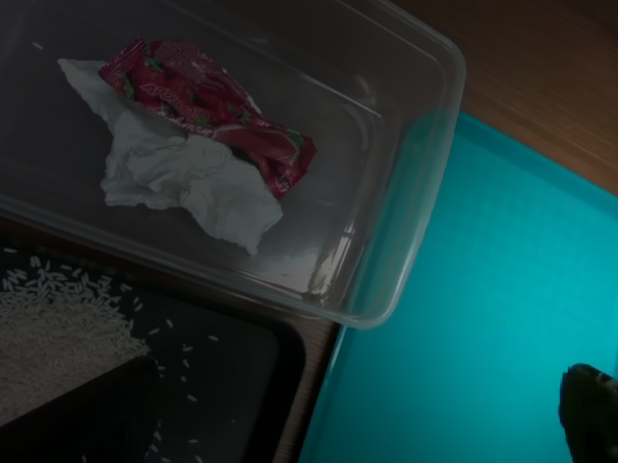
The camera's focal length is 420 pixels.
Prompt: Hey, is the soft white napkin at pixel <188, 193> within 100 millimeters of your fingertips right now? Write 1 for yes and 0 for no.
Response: 0

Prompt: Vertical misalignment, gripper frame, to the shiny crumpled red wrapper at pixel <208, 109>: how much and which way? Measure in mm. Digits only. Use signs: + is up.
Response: 26

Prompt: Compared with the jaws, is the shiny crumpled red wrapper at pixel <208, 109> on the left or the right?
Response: left

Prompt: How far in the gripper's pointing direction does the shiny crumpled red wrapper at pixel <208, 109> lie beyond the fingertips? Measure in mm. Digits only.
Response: 199

